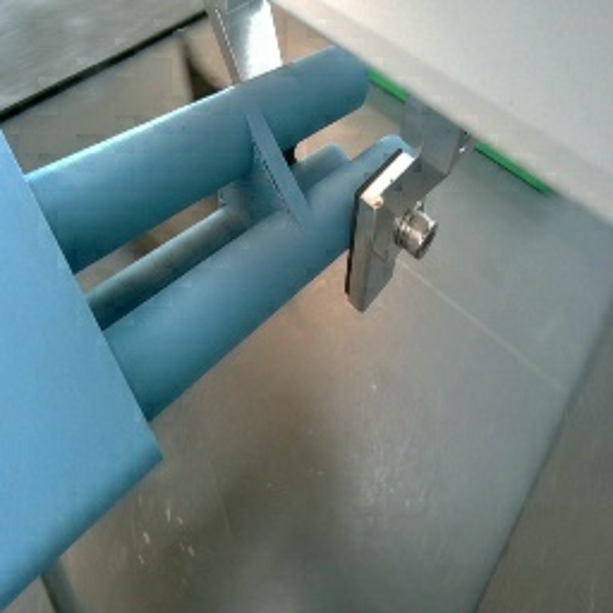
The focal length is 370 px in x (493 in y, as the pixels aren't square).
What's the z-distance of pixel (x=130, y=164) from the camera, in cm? Estimated at 9.4 cm.
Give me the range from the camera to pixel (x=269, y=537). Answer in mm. About 189 mm.
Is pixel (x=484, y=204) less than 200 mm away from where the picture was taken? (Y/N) N
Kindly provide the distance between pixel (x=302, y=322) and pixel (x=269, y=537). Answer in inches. Close to 4.1 in.
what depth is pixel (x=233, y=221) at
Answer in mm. The depth is 133 mm.
